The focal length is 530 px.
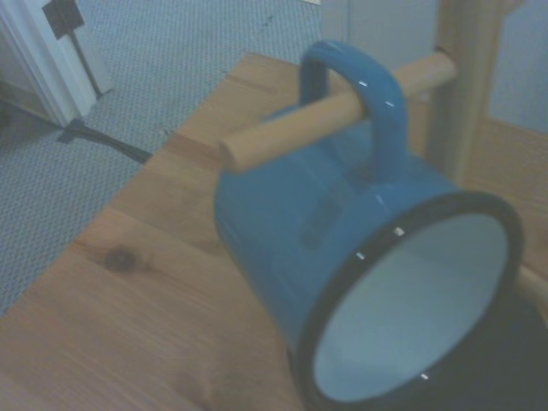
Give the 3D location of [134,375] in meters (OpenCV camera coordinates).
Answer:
(-0.088, 0.105, 0.336)

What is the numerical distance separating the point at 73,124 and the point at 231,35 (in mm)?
640

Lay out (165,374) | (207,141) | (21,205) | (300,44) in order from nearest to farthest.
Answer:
(165,374) → (207,141) → (21,205) → (300,44)

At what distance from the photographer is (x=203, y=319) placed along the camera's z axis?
35.6 cm

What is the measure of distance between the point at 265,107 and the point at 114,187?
112.2 centimetres

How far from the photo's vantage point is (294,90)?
0.492m

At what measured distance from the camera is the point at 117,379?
33.4cm

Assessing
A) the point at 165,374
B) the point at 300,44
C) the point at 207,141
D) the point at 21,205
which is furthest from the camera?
the point at 300,44

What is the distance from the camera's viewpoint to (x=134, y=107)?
5.636ft

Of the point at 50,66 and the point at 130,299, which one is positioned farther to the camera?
the point at 50,66

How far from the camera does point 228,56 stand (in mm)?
1829

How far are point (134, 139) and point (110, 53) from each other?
1.582 ft

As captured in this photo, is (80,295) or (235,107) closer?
(80,295)

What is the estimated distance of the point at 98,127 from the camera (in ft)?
5.506

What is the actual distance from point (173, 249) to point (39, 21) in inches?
51.85

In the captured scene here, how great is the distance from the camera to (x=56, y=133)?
66.22 inches

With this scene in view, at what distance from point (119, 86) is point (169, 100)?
8.06 inches

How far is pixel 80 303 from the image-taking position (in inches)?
14.64

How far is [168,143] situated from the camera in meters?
0.466

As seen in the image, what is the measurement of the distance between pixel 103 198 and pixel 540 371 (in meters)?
1.349

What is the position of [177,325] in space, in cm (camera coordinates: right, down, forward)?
(-6.4, 7.8, 35.5)

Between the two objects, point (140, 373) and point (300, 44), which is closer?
point (140, 373)

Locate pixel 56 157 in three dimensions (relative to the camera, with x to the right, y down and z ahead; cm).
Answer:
(-65.3, -15.7, 161.1)
